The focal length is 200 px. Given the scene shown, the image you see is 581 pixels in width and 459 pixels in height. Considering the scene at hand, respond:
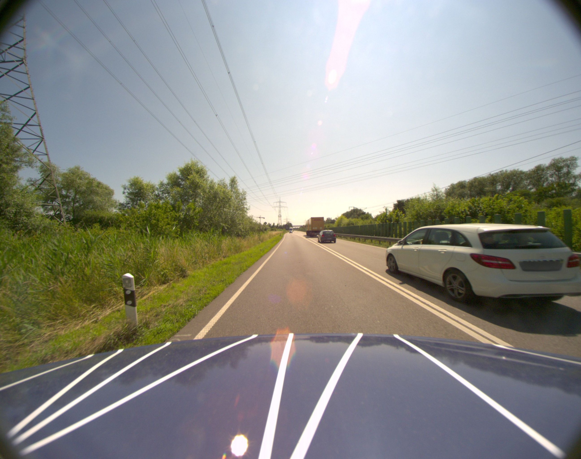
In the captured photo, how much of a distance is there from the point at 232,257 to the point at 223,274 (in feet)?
17.9

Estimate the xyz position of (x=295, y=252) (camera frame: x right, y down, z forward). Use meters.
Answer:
(0.31, 1.51, 15.18)

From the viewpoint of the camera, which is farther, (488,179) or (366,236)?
(488,179)

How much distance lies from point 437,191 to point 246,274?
17271mm

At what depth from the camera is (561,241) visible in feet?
8.67

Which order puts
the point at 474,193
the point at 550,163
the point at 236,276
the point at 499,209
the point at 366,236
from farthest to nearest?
the point at 474,193, the point at 550,163, the point at 366,236, the point at 499,209, the point at 236,276

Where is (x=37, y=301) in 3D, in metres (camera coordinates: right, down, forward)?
(-4.54, 1.24, 3.65)

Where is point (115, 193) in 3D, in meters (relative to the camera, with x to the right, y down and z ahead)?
(-31.58, -6.84, 36.48)

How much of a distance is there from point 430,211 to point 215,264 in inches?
627

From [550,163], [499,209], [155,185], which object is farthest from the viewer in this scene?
[550,163]

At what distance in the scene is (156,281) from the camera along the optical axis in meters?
5.90

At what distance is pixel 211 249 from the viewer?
10.8 metres

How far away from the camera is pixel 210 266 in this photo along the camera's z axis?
9.59 metres

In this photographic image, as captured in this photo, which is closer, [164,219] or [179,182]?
[164,219]

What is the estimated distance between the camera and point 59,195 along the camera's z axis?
97.4ft

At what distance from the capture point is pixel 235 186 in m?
23.4

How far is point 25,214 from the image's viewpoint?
14490mm

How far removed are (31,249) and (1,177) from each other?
43.3 feet

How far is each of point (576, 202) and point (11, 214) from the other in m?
59.3

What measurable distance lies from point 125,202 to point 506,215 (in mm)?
22838

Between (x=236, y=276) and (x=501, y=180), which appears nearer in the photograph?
(x=236, y=276)

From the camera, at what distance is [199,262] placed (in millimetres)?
8989

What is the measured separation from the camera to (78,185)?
31.4m
